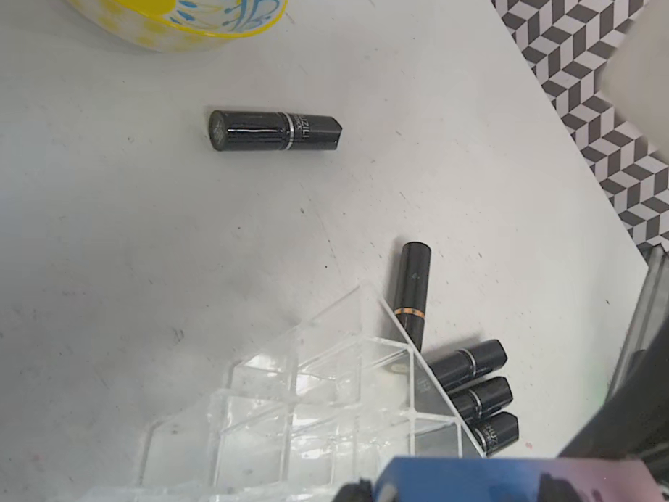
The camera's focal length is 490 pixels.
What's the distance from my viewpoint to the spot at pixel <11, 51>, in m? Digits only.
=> 0.245
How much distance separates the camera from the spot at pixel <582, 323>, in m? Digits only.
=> 0.428
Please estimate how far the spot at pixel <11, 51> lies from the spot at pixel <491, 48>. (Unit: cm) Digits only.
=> 43.6
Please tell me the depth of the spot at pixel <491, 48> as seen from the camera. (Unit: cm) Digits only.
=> 51.4
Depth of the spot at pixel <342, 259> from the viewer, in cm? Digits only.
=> 30.3
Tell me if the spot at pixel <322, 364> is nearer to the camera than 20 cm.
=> No
